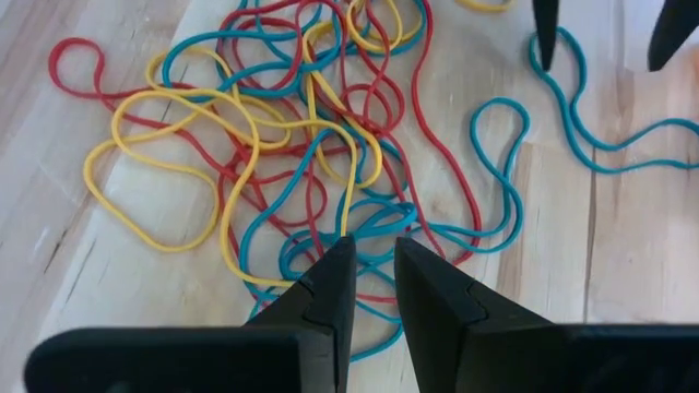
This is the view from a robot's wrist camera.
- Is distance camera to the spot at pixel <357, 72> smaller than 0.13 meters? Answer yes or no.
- No.
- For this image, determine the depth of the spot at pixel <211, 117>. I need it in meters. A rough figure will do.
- 0.16 meters.
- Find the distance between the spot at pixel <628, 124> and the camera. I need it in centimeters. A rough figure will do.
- 19 centimeters.
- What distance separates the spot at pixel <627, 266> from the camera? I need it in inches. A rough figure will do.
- 7 inches.
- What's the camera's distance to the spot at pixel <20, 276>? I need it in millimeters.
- 137 millimeters.
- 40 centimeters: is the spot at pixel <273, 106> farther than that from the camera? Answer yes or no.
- No.
